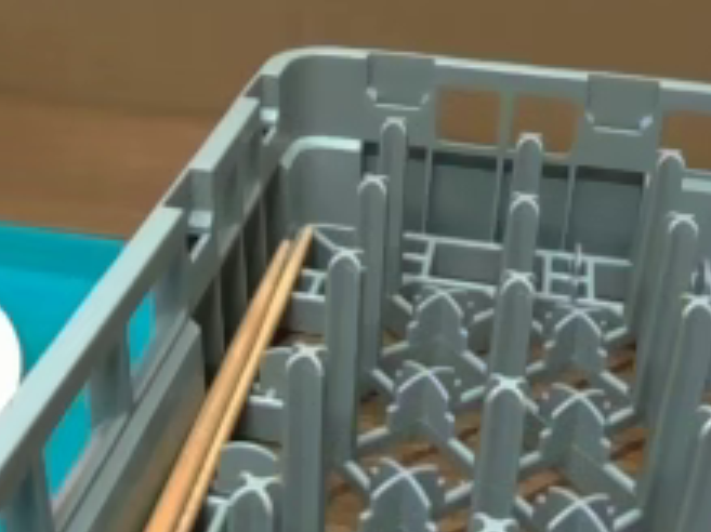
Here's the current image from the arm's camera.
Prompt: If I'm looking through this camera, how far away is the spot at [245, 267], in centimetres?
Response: 40.0 centimetres

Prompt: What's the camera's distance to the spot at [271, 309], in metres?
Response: 0.401 metres

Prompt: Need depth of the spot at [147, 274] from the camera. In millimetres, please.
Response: 297 millimetres

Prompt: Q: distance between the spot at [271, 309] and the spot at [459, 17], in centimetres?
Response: 25.5 centimetres

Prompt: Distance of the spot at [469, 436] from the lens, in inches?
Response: 15.3 inches

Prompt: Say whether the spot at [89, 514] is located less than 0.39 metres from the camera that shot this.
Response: Yes

